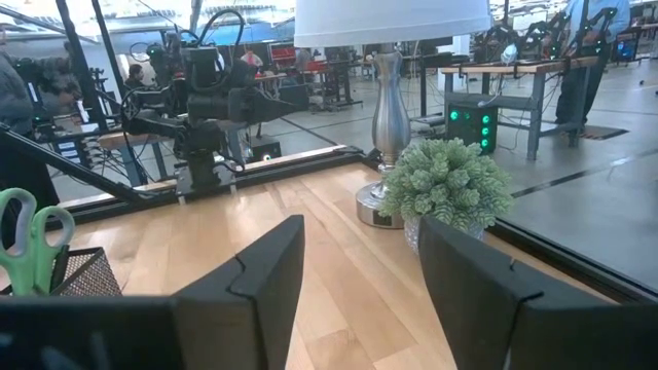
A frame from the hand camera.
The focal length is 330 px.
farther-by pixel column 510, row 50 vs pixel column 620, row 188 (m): 0.4
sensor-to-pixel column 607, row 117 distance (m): 4.0
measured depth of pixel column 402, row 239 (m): 0.5
